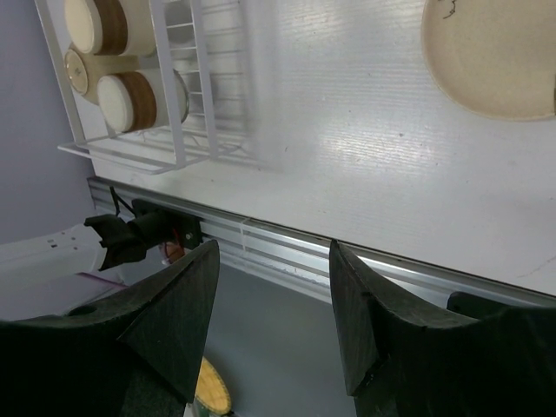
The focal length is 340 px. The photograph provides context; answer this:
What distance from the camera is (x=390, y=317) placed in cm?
6.8

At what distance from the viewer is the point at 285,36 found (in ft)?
1.247

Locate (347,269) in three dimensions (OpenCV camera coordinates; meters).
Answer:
(0.020, 0.020, 0.108)

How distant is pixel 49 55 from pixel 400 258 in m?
0.793

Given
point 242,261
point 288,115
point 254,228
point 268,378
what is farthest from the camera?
point 268,378

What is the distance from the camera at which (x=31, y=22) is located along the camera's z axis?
2.203ft

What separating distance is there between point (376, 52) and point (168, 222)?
467 millimetres

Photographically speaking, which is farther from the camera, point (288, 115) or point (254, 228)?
point (254, 228)

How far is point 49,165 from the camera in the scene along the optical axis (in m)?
0.742

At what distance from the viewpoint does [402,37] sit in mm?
310

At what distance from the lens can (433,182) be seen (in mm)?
338

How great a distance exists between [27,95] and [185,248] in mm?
454

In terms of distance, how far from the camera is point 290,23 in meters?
0.370

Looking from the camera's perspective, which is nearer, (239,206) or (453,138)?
(453,138)

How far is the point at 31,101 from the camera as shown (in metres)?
0.693

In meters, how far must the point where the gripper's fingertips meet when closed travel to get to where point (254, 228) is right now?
0.372

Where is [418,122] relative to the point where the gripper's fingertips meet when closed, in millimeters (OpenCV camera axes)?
(134, -100, 179)

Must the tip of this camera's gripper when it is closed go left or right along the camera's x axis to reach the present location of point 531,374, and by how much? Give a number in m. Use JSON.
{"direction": "right", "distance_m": 0.028}

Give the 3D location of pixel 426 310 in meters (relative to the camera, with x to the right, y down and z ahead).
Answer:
(0.031, 0.023, 0.075)

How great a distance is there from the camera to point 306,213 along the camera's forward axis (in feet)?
1.477

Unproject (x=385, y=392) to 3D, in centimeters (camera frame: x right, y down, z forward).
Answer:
(2.0, 3.7, 6.7)

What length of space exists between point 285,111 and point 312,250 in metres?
0.186

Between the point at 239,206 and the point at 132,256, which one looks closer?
the point at 239,206

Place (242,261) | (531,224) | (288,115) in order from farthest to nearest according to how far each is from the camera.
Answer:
1. (242,261)
2. (288,115)
3. (531,224)

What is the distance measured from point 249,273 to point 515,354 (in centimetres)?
54.5

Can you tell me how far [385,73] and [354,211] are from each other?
15.6 cm

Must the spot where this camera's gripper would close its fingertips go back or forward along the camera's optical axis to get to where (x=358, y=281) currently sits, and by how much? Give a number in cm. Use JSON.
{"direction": "back", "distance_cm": 5.3}
